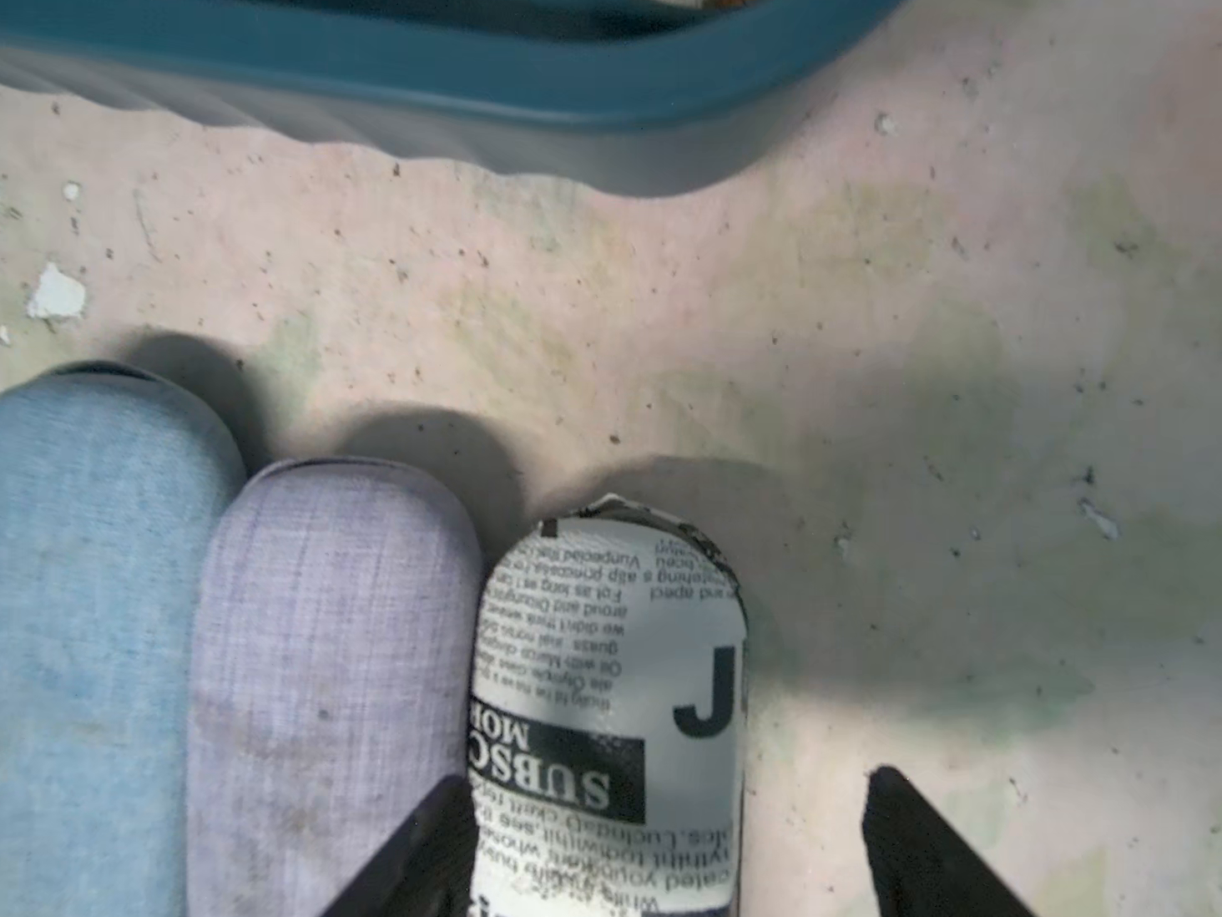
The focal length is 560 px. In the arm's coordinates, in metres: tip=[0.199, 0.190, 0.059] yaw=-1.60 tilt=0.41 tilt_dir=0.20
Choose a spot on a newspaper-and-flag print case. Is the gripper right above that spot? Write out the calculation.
Newspaper-and-flag print case: at (610, 691)
Spot straight below the gripper: (658, 757)
Offset right in the image ≈ -0.009 m
Offset up in the image ≈ 0.011 m
Image right, in the arm's axes = (cos(yaw), sin(yaw)) = (cos(-1.60), sin(-1.60)) = (-0.029, -1.000)
Image up, in the arm's axes = (-sin(yaw), cos(yaw)) = (1.000, -0.029)
Move = offset right × image right + offset up × image up = -0.009 × (-0.029, -1.000) + 0.011 × (1.000, -0.029) = (0.011, 0.009) m
Target = tip + move = (0.199, 0.190) + (0.011, 0.009) = (0.210, 0.199) m
Distance to move = √(0.011² + 0.009²) = 0.014 m
Lined up (within 0.02 m)? 0.014 < 0.02, so yes
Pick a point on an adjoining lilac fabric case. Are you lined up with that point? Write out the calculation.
Adjoining lilac fabric case: at (332, 650)
Spot straight below the gripper: (658, 757)
Offset right in the image ≈ -0.068 m
Offset up in the image ≈ 0.014 m
Image right, in the arm's axes = (cos(yaw), sin(yaw)) = (cos(-1.60), sin(-1.60)) = (-0.029, -1.000)
Image up, in the arm's axes = (-sin(yaw), cos(yaw)) = (1.000, -0.029)
Move = offset right × image right + offset up × image up = -0.068 × (-0.029, -1.000) + 0.014 × (1.000, -0.029) = (0.016, 0.068) m
Target = tip + move = (0.199, 0.190) + (0.016, 0.068) = (0.215, 0.258) m
Distance to move = √(0.016² + 0.068²) = 0.070 m
Lined up (within 0.02 m)? 0.070 ≥ 0.02, so no
